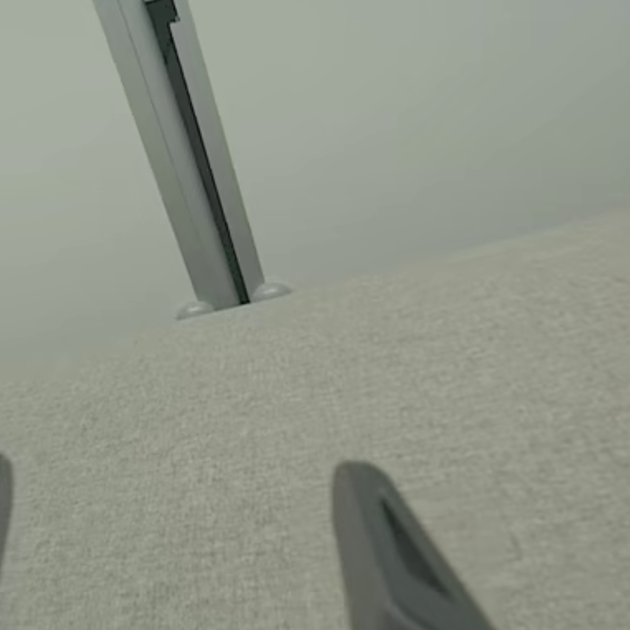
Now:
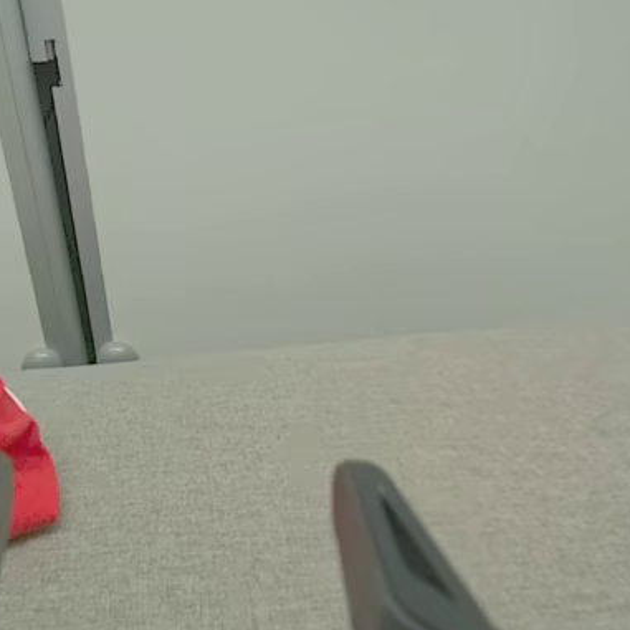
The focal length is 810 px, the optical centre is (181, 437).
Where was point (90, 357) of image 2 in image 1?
[242, 300]
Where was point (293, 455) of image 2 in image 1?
[510, 359]
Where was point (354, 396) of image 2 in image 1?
[566, 285]
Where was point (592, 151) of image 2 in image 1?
out of view
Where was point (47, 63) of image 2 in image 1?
out of view
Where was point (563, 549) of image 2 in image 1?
out of view
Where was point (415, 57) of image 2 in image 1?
out of view
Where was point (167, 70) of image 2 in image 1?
out of view
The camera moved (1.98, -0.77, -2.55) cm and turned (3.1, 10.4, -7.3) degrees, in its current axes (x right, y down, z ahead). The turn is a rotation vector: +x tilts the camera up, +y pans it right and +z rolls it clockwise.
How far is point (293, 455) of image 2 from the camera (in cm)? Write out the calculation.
Match in image 1: (510, 359)
Lens distortion: small
Without the rotation = (510, 359) rotated by (-3.1, -10.4, 7.3) degrees = (353, 437)
Disparity in x = 353 - 293 = 60 px
Pixels from centre = 353 - 181 = 172 px
Depth = (focal length * move right - pixels from centre * move ahead) / disparity = (810 * 1.98 - 172 * (-2.55)) / 60 = (1603.8 - (-438.6)) / 60 = 2042.4 / 60 = 34.0 cm
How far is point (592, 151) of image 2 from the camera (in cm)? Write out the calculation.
Match in image 1: out of view, so can't triangulate
Depth ≈ 63.4 cm
